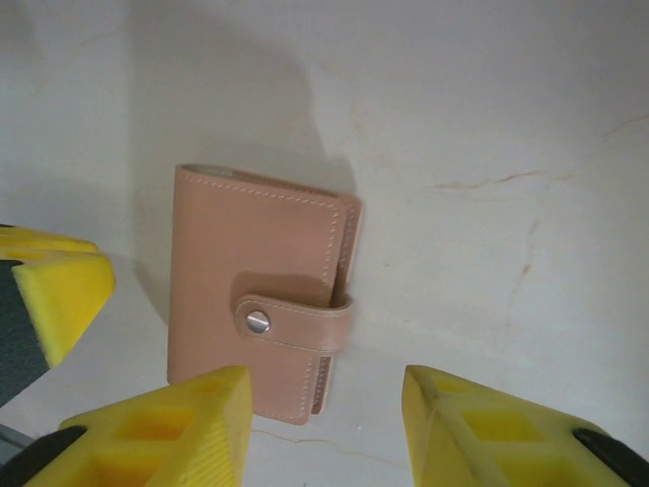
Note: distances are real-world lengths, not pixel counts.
the spot at pixel (365, 128) to the spot at pixel (410, 421) straight line: 10.4 cm
the spot at pixel (608, 18) to the spot at pixel (470, 407) straight line: 12.6 cm
the spot at pixel (34, 36) to the spot at pixel (438, 120) straight line: 18.8 cm
lens-to-spot at pixel (365, 128) distance: 15.0 cm
camera-to-spot at pixel (372, 332) distance: 17.0 cm
